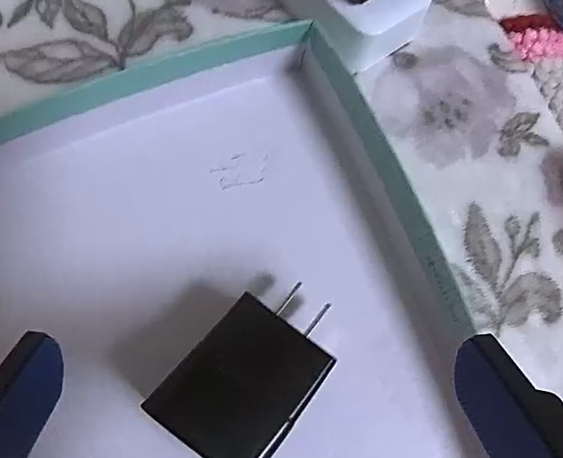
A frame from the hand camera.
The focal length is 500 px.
So how far away from us is the teal-rimmed tray located at (17, 128) in this picture? 171 mm
What depth would a depth sensor at the camera report for pixel (398, 15)? 197 mm
closer to camera: pixel (432, 320) or pixel (50, 18)? pixel (432, 320)
From this vantage point, how far off is pixel (46, 377)? 98 mm
